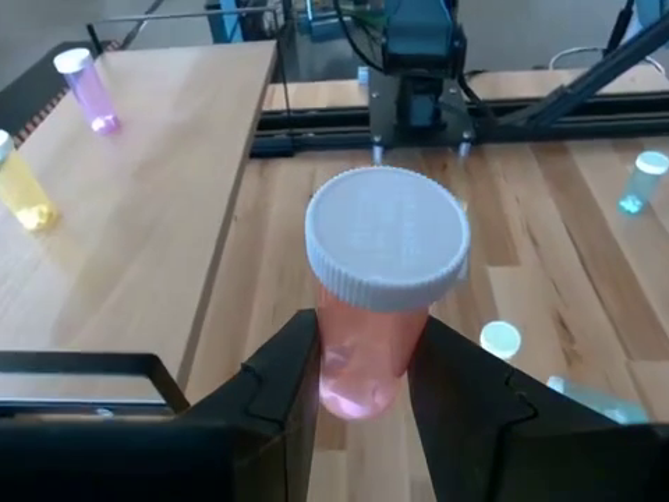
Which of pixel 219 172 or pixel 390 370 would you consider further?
pixel 219 172

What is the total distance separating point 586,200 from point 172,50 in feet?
1.566

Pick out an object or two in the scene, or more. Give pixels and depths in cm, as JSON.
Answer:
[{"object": "orange-red medicine bottle", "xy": [368, 342], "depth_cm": 8.3}, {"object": "upright pink bottle", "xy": [91, 89], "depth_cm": 35.7}, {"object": "light-wood shelf", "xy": [119, 209], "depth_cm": 30.5}]

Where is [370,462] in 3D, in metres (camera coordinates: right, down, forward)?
(0.025, 0.152, 0.322)

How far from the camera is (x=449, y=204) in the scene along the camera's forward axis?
0.238ft

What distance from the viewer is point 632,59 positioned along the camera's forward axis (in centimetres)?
48.9

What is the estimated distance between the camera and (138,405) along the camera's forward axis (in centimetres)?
21.1

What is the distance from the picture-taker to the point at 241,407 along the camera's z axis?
0.061m

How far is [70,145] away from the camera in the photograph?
0.366m

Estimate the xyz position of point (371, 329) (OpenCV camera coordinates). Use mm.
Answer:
(6, 14, 79)

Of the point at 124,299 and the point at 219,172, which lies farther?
the point at 219,172

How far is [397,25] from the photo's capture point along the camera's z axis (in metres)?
0.485

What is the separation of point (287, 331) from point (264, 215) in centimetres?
43.3

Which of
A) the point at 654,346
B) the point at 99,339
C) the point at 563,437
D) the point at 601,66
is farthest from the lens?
the point at 601,66

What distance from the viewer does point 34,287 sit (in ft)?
0.862

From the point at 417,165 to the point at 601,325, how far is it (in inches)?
10.66

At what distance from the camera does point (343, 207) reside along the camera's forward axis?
0.073m

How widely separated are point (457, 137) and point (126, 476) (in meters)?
0.564
